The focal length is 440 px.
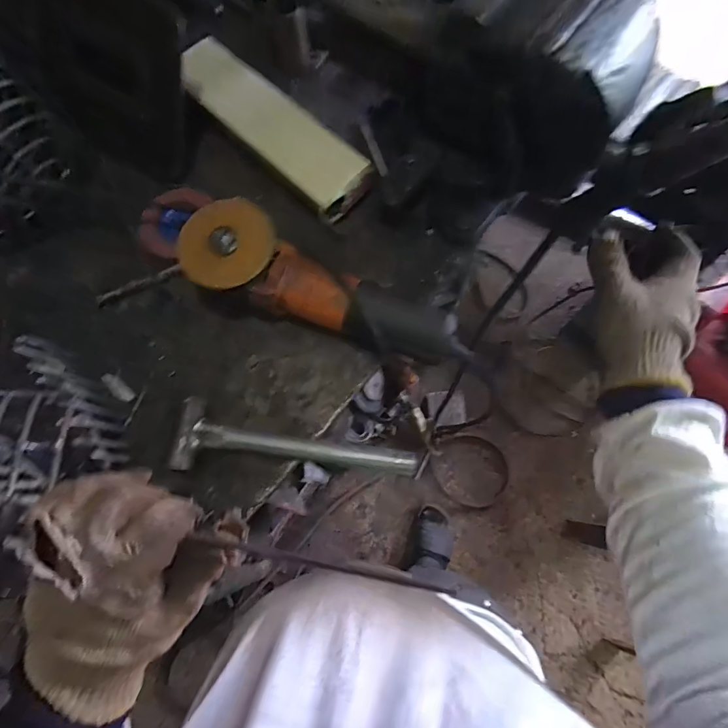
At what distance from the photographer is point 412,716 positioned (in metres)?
0.23

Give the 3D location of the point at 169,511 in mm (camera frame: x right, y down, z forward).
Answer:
(-113, 86, 257)

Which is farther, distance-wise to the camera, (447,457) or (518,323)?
(518,323)

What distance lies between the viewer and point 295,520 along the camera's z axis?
4.057ft

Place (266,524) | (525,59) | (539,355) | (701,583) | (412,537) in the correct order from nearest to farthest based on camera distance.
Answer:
(701,583) < (525,59) < (266,524) < (412,537) < (539,355)

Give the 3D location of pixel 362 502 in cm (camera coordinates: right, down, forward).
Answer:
(-0.5, 40.4, 128.6)

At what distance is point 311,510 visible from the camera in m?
1.26

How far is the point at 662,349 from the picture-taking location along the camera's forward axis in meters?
0.34

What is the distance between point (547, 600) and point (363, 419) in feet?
2.33

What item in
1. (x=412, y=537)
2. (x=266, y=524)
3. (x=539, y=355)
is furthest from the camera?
(x=539, y=355)

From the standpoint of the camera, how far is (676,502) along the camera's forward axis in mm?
300

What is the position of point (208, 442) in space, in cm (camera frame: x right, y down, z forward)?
(-15.5, 7.8, 43.8)

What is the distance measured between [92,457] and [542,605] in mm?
1188

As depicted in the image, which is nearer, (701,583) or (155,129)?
(701,583)

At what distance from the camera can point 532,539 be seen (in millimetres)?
1232

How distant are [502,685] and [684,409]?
22.5 centimetres

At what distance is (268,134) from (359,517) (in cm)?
103.8

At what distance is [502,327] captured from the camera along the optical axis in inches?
58.86

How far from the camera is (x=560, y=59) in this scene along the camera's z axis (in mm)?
326

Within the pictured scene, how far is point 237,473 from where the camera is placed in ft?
1.46

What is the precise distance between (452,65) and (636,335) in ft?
0.98

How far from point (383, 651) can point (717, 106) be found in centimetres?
43.4

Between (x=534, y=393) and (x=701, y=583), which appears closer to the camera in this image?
(x=701, y=583)
